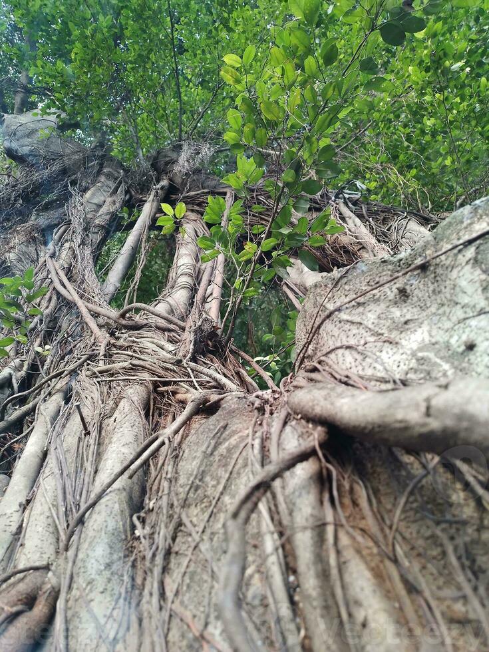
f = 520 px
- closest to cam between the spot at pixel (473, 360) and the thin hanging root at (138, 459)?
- The spot at pixel (473, 360), it seems.
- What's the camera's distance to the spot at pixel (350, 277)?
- 1114 mm, roughly.
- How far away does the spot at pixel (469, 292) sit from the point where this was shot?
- 858 mm, roughly.
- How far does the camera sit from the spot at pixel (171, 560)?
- It's 826 mm away.
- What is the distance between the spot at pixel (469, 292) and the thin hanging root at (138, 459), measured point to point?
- Just about 679 mm.
